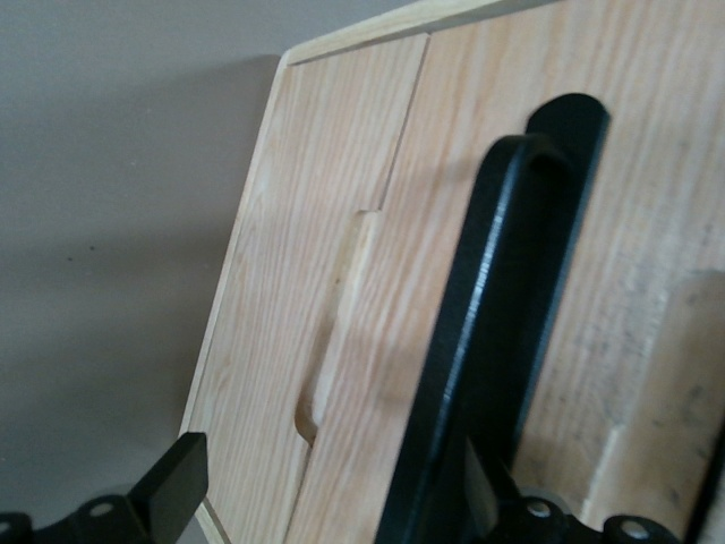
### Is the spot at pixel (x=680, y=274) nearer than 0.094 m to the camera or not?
no

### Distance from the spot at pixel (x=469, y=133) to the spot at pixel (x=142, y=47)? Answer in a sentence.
As the crow flies, the spot at pixel (x=142, y=47) to the spot at pixel (x=469, y=133) is 0.231 m.

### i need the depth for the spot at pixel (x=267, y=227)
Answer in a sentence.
The z-distance from the camera to the spot at pixel (x=267, y=227) is 0.299 m.

